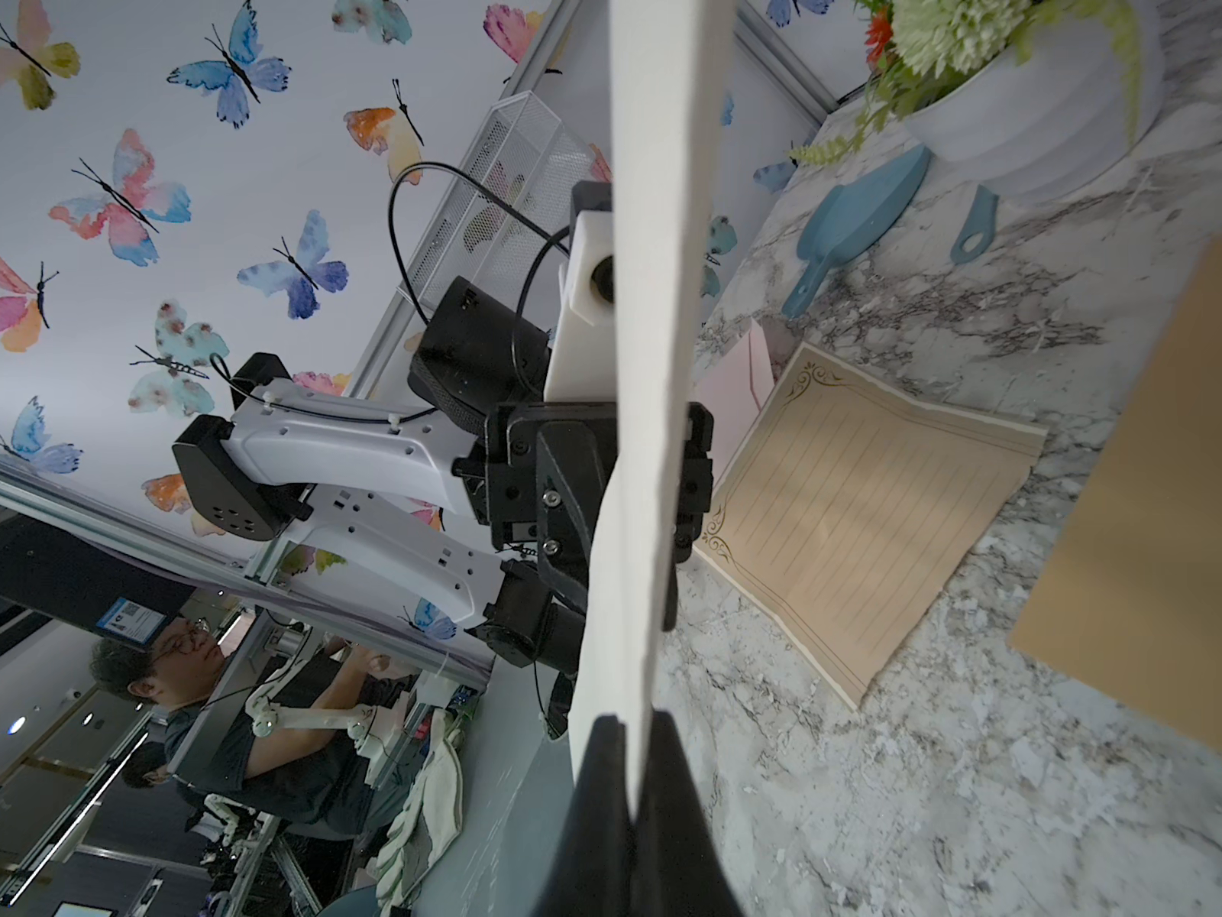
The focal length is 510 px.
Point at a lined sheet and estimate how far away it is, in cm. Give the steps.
Pixel: (867, 485)
Endpoints: (756, 423), (952, 570)
Span in the image = √((952 − 756)² + (570 − 423)²) = 245 px
True span ≈ 16.9 cm
Depth = focal length × true span ÷ span in the image = 510 × 16.9 ÷ 245 = 35.2 cm
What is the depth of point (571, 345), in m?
0.19
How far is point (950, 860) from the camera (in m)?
0.23
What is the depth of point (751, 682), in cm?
38.5
